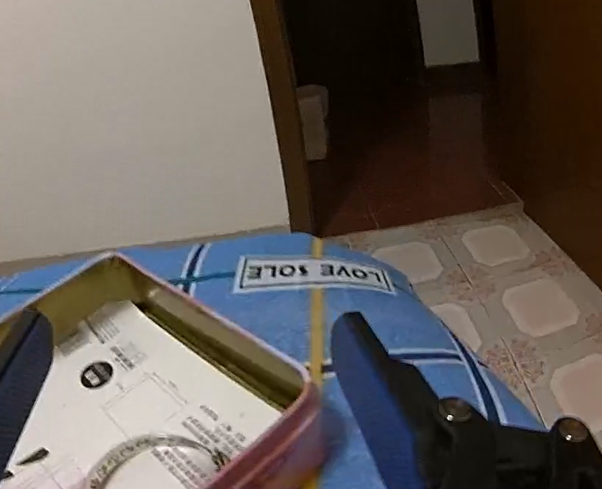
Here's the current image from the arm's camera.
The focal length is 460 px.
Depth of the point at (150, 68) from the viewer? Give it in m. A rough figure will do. 1.07 metres.
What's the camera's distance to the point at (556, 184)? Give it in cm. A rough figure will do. 119 centimetres.
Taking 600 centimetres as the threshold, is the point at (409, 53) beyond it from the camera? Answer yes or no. No.
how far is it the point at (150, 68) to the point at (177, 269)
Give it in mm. 964 millimetres.
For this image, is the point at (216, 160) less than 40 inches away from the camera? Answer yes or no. No.
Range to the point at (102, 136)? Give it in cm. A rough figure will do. 114 centimetres.
